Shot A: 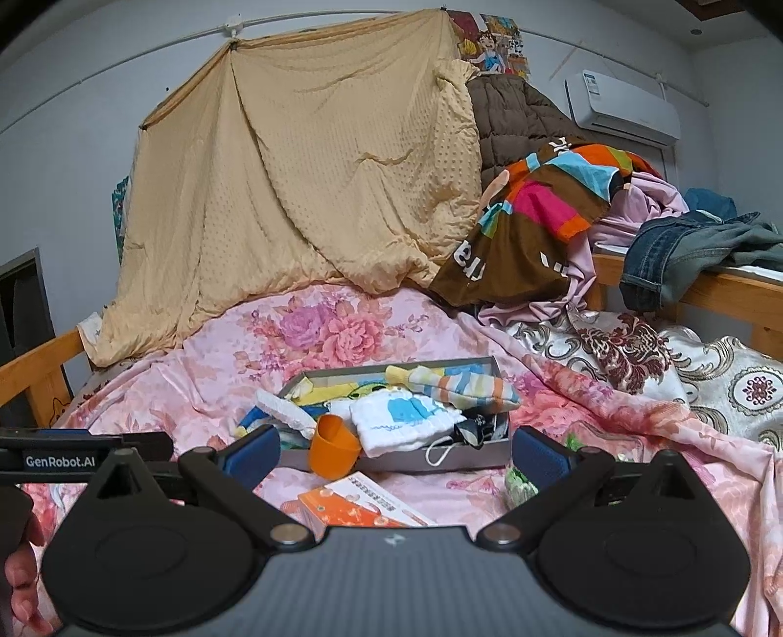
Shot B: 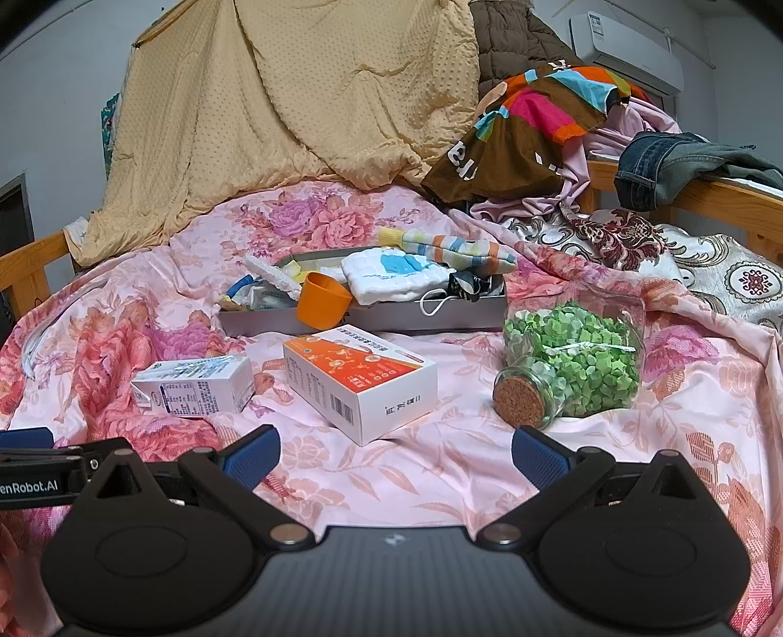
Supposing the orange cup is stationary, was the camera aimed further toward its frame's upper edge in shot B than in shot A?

no

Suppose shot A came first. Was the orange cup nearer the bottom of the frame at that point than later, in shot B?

yes

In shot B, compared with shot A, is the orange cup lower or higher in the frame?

higher

